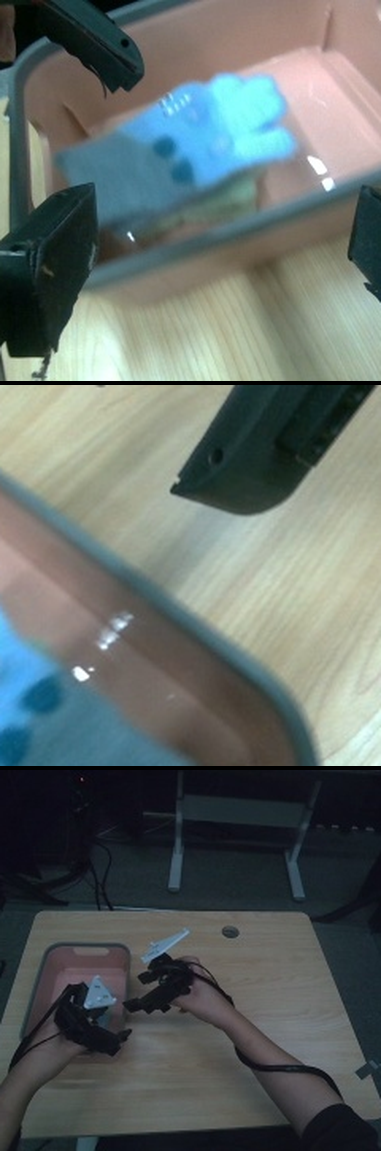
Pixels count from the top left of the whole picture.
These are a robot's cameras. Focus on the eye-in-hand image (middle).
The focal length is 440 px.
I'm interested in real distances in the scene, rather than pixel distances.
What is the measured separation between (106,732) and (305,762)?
0.206 ft

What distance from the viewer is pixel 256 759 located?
0.191 m

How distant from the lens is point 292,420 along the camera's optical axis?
0.081 metres

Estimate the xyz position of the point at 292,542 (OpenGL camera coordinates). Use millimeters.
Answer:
(55, 18, -249)

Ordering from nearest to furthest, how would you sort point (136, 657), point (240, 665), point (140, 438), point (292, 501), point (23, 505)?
point (240, 665)
point (23, 505)
point (136, 657)
point (292, 501)
point (140, 438)

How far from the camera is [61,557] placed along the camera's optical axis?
0.206 meters

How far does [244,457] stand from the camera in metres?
0.081

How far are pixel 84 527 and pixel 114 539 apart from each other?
2.2 cm

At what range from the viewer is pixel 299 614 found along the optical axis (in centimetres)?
23.1

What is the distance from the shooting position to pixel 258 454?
8.2cm

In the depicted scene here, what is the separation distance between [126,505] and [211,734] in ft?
0.459

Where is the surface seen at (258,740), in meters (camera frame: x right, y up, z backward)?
(0.026, -0.065, -0.176)

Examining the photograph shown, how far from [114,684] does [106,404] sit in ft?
0.641

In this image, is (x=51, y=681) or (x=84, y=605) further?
(x=84, y=605)

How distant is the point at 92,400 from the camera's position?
0.307 m

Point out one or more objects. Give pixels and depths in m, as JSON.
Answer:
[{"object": "cloth", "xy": [45, 742], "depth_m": 0.143}]

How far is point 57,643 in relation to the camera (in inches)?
8.92

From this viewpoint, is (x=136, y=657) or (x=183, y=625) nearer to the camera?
(x=183, y=625)
